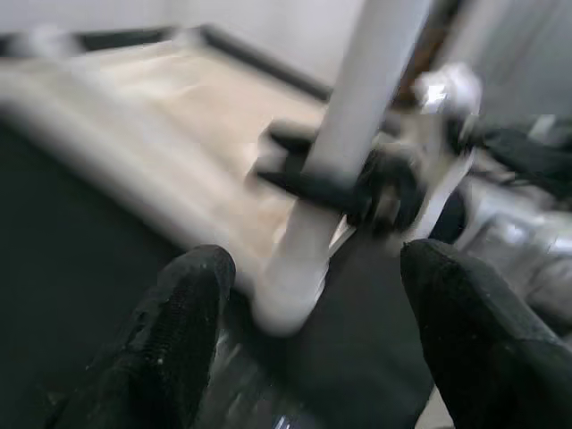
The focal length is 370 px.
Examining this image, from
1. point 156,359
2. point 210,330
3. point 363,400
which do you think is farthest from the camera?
point 363,400

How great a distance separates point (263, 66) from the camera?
814 millimetres

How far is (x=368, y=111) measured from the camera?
0.218m

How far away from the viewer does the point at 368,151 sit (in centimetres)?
22.3

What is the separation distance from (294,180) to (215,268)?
0.154 metres

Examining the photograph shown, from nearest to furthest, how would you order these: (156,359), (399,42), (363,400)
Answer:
(156,359) → (399,42) → (363,400)

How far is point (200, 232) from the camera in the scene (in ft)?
1.311

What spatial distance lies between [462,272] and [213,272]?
0.054 meters

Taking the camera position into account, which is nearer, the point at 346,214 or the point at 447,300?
the point at 447,300

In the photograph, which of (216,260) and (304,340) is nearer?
(216,260)

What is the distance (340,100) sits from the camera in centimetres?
22.3

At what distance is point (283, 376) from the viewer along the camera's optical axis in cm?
31.4

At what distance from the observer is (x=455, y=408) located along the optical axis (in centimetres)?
7.0

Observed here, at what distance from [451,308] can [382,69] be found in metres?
0.171

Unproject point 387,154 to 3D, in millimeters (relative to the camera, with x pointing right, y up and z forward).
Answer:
(61, 37, 222)

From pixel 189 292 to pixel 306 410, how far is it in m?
0.268

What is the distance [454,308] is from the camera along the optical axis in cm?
7.2

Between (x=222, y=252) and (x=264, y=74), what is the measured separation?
0.759 m

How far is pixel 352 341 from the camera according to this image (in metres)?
0.343

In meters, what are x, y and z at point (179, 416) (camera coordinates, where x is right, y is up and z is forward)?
(-0.019, -0.035, 0.062)

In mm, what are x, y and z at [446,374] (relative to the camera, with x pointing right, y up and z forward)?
(33, -33, 75)

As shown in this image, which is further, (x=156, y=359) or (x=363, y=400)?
(x=363, y=400)
